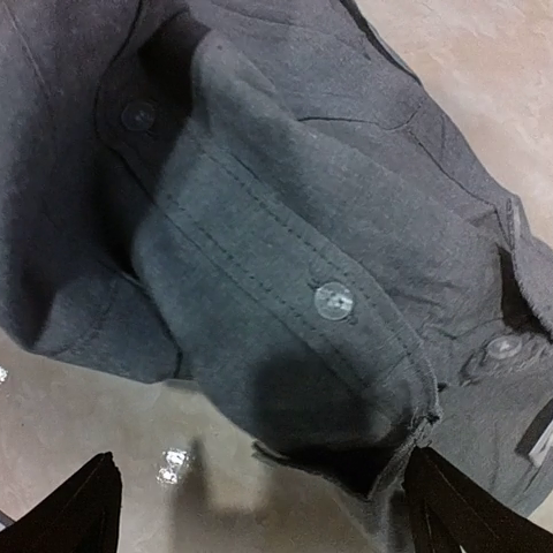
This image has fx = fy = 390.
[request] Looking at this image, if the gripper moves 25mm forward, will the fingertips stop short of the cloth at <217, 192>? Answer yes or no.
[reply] Yes.
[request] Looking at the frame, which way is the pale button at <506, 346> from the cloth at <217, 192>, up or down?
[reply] Down.
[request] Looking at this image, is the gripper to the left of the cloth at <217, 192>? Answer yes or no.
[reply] No.
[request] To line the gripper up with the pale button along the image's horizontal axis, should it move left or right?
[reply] Right.
